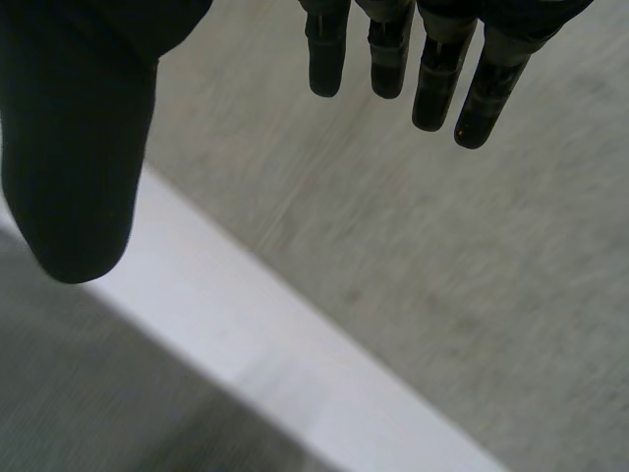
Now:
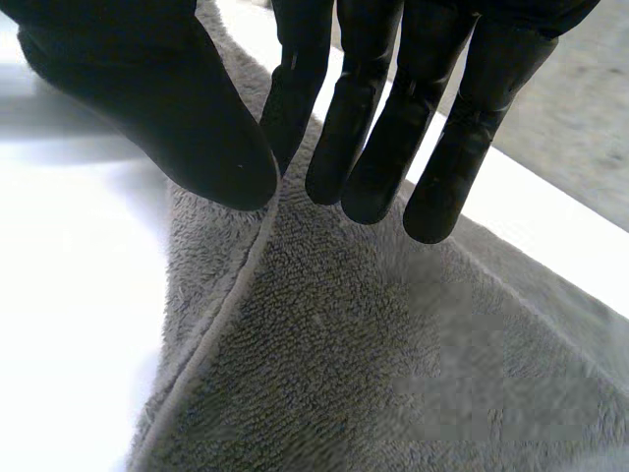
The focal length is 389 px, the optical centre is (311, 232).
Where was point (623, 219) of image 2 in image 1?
[362, 340]
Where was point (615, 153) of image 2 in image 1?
[354, 290]
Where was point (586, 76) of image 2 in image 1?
[334, 230]
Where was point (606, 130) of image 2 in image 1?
[348, 271]
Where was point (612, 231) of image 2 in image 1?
[353, 351]
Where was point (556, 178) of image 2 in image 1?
[318, 304]
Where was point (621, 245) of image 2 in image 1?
[356, 365]
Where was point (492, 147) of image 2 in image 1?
[273, 273]
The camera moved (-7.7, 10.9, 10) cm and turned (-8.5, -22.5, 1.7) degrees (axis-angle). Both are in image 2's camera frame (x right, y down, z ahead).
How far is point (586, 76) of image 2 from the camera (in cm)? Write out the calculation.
Same point in image 1: (334, 230)
Lens distortion: small
Without the rotation = (334, 230) rotated by (8.5, 22.5, -1.7) degrees = (500, 164)
Shift in y = 164 - 76 = 88 px
Pixels from centre = 164 - 232 = -68 px
Depth = (focal length * move down - pixels from centre * move ahead) / shift = (389 * 10.9 - (-68) * 10) / 88 = (4240.1 - (-680)) / 88 = 4920.1 / 88 = 55.9 cm
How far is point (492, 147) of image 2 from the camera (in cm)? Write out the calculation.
Same point in image 1: (273, 273)
Lens distortion: small
Without the rotation = (273, 273) rotated by (8.5, 22.5, -1.7) degrees = (430, 214)
Shift in y = 214 - 147 = 67 px
Pixels from centre = 214 - 232 = -18 px
Depth = (focal length * move down - pixels from centre * move ahead) / shift = (389 * 10.9 - (-18) * 10) / 67 = (4240.1 - (-180)) / 67 = 4420.1 / 67 = 66.0 cm
